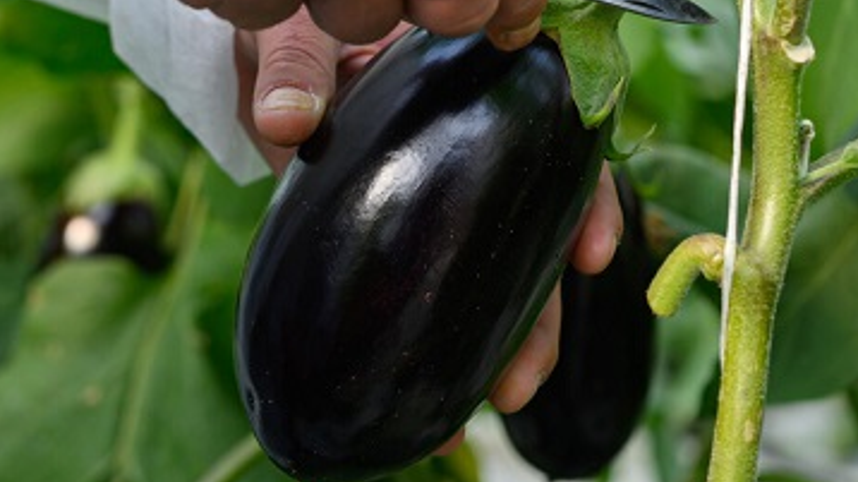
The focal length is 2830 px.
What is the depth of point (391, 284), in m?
0.899
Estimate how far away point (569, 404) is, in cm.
109.2
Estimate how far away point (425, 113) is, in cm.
91.3
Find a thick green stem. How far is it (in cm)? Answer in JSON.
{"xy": [751, 353], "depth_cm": 80.9}
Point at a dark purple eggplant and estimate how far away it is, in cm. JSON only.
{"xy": [411, 252], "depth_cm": 90.0}
